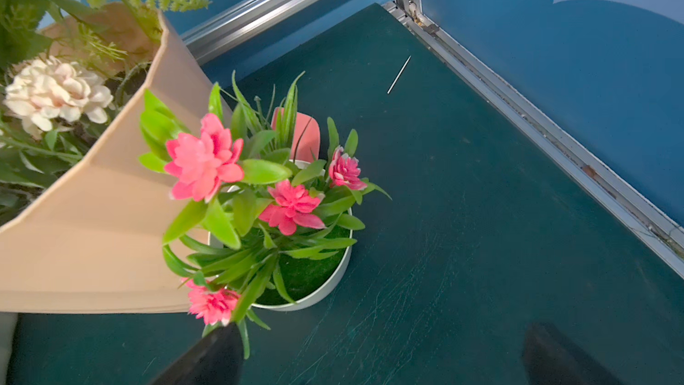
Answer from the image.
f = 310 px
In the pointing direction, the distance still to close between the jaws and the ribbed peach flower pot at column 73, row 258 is 65 millimetres.
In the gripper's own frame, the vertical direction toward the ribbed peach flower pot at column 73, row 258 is down.
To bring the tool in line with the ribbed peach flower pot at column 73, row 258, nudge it left.
